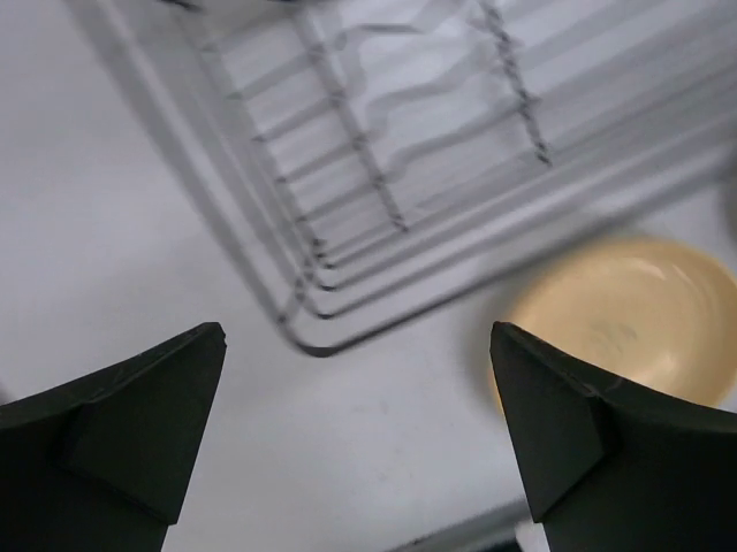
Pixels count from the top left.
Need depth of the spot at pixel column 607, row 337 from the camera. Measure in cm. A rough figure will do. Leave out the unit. 38
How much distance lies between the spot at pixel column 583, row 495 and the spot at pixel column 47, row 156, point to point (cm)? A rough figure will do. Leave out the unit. 38
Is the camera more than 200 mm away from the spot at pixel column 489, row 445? Yes
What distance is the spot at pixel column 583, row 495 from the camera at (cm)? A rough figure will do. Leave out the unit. 8
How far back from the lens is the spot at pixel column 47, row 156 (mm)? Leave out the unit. 316
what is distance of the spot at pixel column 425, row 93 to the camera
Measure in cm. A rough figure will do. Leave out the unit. 31
